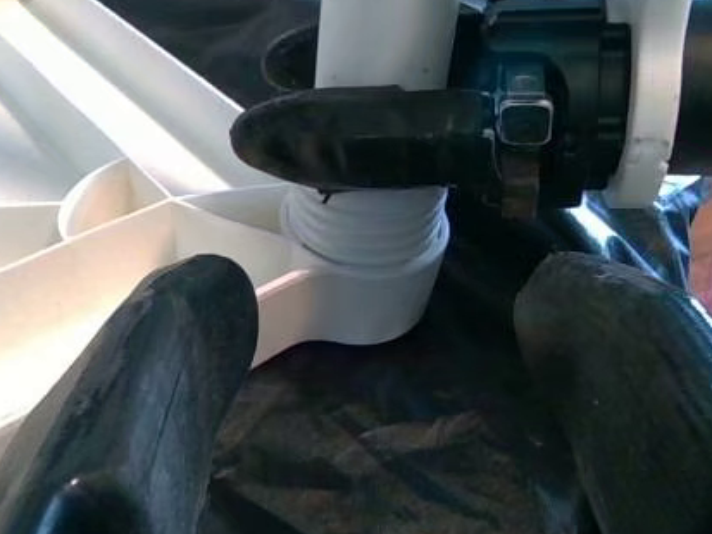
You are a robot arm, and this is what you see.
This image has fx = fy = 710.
- Does this frame include the corner socket?
= Yes
- For this image, determine the depth of the surface at x=485, y=388. (in mm) Number only.
= 208
